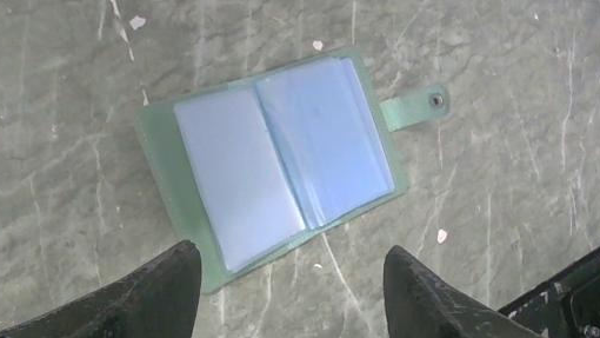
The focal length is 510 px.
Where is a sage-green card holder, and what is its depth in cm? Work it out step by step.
Pixel: (270, 147)
Edge pixels: (270, 72), (340, 223)
Size in pixels = sqrt((340 - 270)**2 + (223 - 72)**2) = 166 px
True size ~ 10.0 cm
Distance from the camera = focal length * true size / size in pixels = 510 * 10.0 / 166 = 30.7 cm
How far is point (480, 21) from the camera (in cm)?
40.3
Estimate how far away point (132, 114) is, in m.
0.273
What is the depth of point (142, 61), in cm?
27.7
